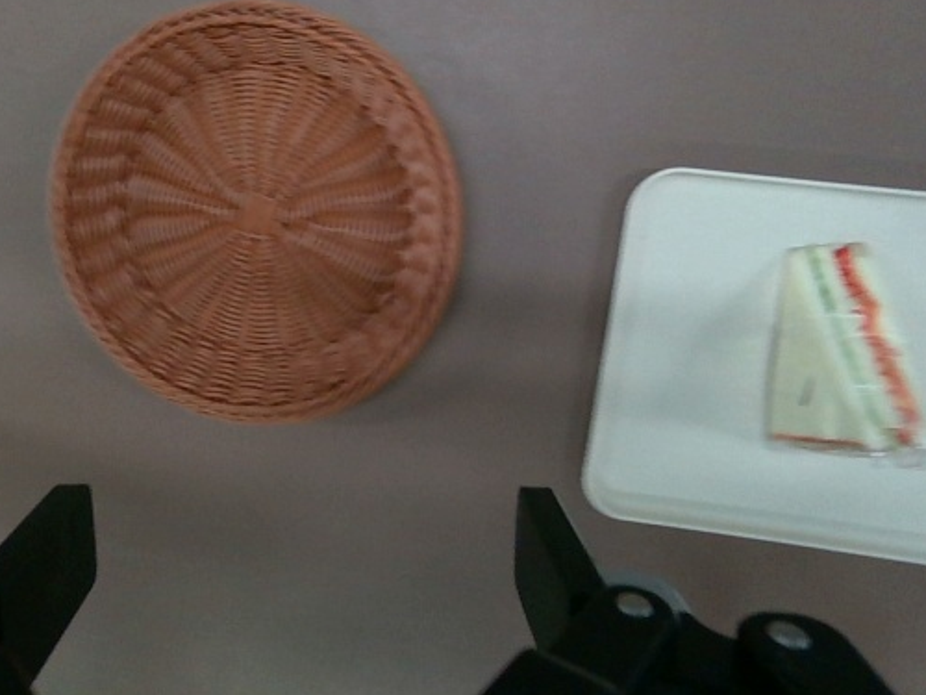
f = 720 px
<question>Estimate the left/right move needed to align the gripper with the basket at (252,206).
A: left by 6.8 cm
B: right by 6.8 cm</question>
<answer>A: left by 6.8 cm</answer>
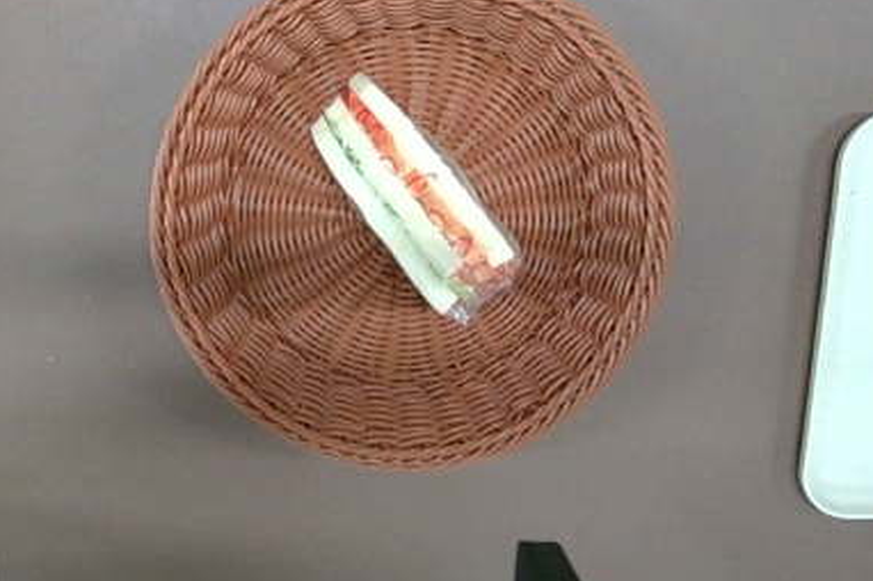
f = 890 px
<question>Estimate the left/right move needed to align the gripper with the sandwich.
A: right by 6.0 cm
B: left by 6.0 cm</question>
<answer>A: right by 6.0 cm</answer>
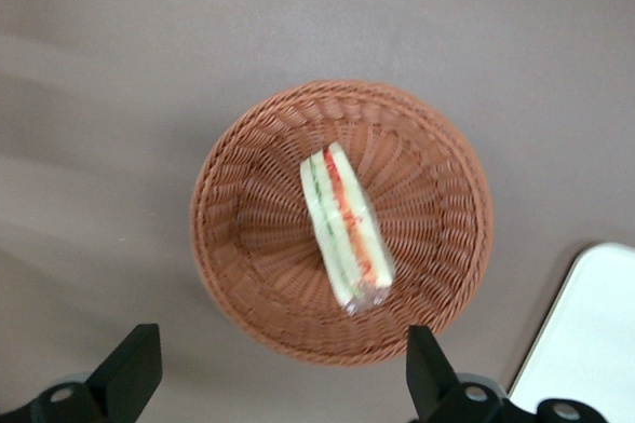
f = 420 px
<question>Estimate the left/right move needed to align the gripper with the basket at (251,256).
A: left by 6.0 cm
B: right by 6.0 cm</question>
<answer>A: left by 6.0 cm</answer>
